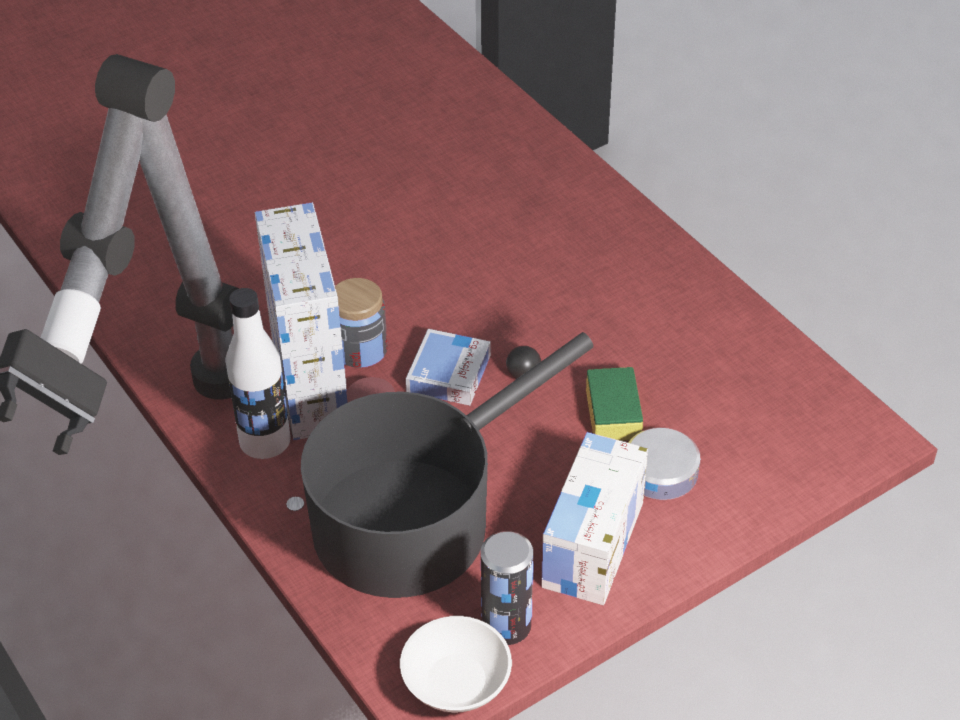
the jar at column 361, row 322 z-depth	2.03 m
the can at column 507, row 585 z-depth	1.73 m
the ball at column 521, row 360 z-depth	2.04 m
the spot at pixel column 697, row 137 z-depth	3.67 m
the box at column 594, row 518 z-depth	1.80 m
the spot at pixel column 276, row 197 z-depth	2.31 m
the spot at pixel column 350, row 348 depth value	2.06 m
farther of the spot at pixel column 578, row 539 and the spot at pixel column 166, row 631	the spot at pixel column 166, row 631
